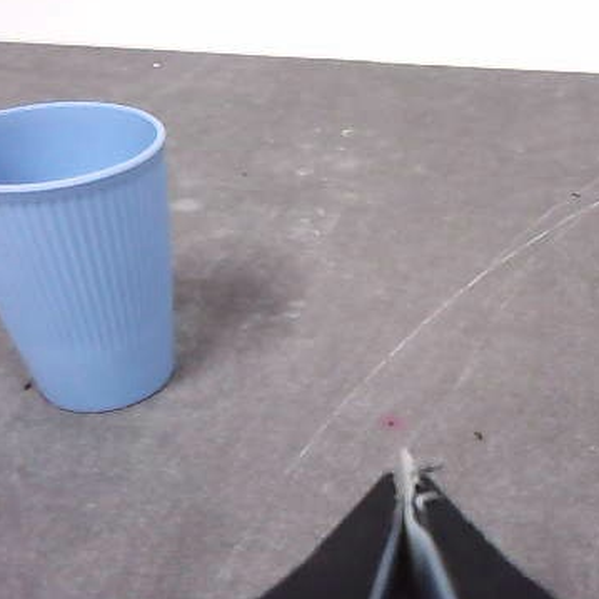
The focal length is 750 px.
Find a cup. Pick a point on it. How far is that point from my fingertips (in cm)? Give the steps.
Where the fingertips would meet: pixel (406, 493), depth ≈ 13.4 cm
Cup: pixel (62, 251), depth ≈ 26.2 cm
Ahead = object depth - fingertip depth = 26.2 - 13.4 = 12.8 cm
Right of the fingertips ≈ -11.9 cm
Down from the fingertips ≈ -5.9 cm
Distance = √(ahead² + right² + down²) = √(12.8² + (-11.9)² + (-5.9)²) = 18.4 cm
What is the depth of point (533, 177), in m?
0.508
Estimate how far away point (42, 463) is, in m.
0.287
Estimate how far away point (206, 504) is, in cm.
27.3
